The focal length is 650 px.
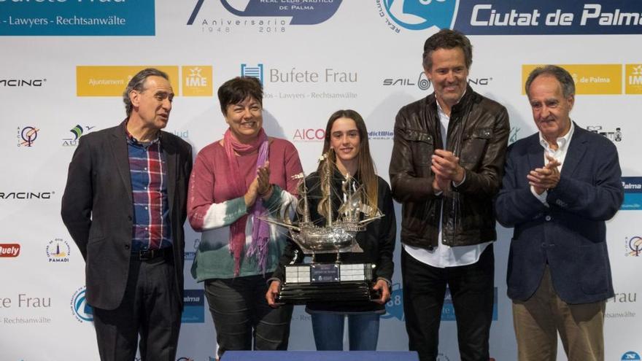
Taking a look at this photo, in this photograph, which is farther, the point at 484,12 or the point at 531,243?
the point at 484,12

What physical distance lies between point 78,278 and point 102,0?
189 centimetres

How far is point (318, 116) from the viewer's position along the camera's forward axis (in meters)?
4.38

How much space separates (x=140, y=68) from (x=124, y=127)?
3.70ft

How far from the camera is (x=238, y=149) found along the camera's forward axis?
3.36m

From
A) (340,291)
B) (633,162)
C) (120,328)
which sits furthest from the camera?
(633,162)

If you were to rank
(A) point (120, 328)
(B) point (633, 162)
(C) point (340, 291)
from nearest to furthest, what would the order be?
1. (C) point (340, 291)
2. (A) point (120, 328)
3. (B) point (633, 162)

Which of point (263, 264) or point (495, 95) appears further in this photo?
point (495, 95)

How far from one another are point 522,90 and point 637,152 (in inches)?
34.0

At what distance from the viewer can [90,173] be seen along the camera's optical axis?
130 inches

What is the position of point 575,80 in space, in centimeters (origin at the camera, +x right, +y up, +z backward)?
(170, 67, -433)

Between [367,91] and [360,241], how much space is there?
148 centimetres

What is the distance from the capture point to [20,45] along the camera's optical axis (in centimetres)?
437

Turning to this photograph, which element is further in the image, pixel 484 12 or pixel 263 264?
pixel 484 12

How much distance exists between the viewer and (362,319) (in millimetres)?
3225

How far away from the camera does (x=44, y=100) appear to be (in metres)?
4.39

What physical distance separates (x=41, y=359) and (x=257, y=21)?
2.74 m

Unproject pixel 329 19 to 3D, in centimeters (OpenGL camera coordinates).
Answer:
(6, 107, -431)

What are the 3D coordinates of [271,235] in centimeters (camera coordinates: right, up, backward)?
(-25, -29, -335)

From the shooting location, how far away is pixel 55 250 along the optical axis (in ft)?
14.5

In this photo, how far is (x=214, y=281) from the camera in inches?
130

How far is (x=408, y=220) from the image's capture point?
3258 mm

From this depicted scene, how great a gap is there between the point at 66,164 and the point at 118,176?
1361 mm
